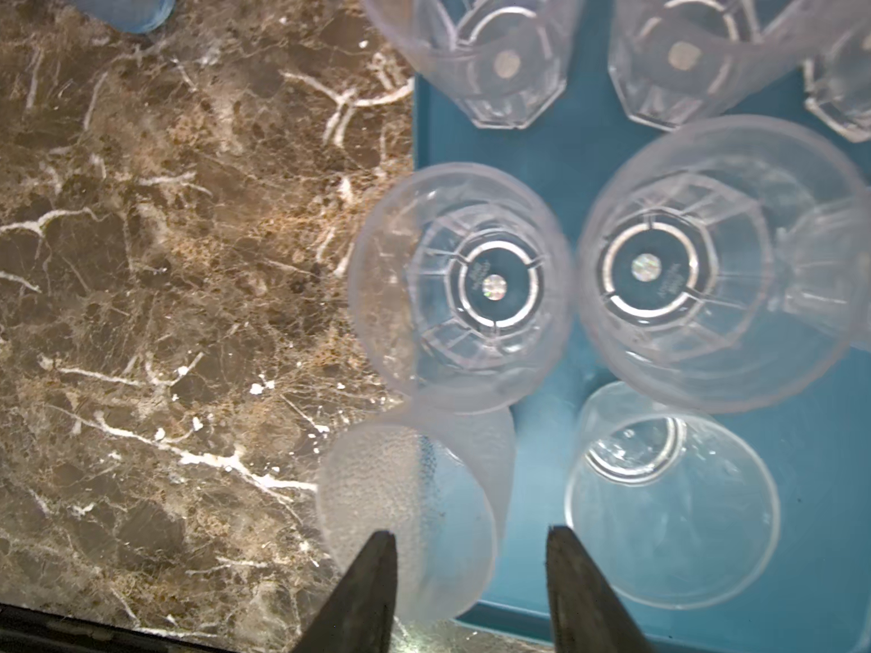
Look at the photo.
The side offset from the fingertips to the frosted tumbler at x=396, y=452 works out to 2.9 cm left.
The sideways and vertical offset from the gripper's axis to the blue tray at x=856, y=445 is 20.0 cm right and 4.8 cm down.
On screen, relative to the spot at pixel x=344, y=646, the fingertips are higher.
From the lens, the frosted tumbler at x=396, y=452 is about 14.2 cm away.
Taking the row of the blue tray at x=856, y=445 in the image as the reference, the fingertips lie below it.
